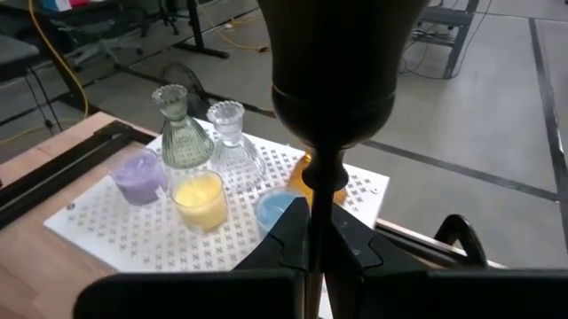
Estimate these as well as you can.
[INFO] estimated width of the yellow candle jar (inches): 1.8
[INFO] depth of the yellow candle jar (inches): 11.2
